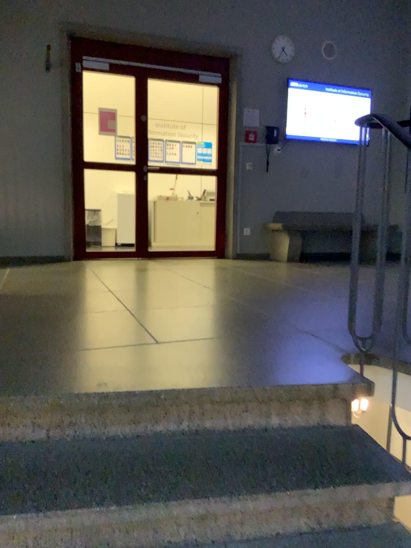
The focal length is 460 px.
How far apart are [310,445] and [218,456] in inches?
11.9

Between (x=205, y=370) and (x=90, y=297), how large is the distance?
61.1 inches

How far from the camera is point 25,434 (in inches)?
56.0

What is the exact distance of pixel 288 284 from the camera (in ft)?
11.9

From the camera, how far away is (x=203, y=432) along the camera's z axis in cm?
150

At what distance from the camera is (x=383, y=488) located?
128 centimetres

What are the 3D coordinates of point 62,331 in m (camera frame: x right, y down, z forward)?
(-0.66, 0.30, 2.13)

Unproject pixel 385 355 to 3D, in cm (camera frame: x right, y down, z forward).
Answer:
(67, 32, 169)

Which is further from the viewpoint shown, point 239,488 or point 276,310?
point 276,310

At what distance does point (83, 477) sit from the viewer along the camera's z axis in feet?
4.14

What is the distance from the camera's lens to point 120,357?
69.1 inches

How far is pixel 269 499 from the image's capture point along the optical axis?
1.22m

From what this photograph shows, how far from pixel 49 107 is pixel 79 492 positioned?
14.4ft

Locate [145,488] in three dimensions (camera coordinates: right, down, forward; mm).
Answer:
(-157, 585, 1219)

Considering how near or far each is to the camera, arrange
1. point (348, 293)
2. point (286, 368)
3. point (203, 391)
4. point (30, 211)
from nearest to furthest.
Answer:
point (203, 391)
point (286, 368)
point (348, 293)
point (30, 211)

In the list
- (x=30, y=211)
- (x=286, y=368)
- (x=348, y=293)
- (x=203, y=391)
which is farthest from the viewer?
(x=30, y=211)

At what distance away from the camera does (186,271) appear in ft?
14.7

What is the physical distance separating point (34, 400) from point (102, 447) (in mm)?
257

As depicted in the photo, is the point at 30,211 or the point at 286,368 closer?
the point at 286,368

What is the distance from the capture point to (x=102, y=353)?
5.92ft

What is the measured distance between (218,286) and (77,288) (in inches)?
41.3

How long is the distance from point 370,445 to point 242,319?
3.50 ft

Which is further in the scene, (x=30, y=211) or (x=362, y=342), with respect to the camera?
(x=30, y=211)
